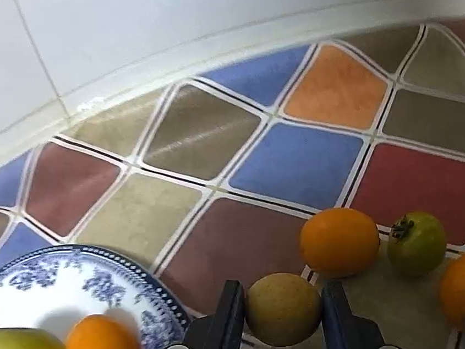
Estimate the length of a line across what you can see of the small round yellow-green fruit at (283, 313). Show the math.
Actual span ≈ 2.7 cm
Edge pixels: (280, 272), (287, 346)
Apparent span = sqrt((287 - 280)^2 + (346 - 272)^2) = 74 px
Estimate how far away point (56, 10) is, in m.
0.163
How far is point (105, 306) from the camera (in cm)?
15.0
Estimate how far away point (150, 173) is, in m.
0.225
